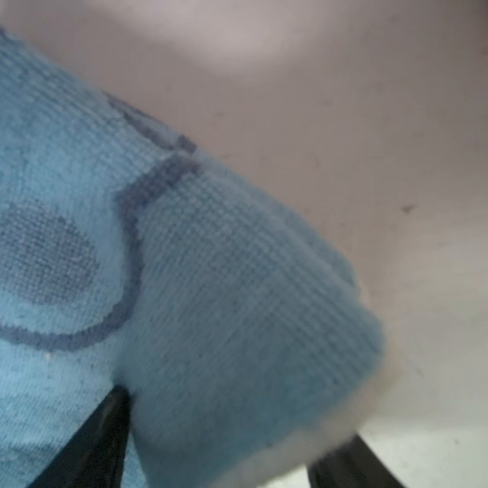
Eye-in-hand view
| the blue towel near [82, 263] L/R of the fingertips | Left. |
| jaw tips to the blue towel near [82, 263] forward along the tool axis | 6 millimeters. |
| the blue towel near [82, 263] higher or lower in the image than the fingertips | Higher. |
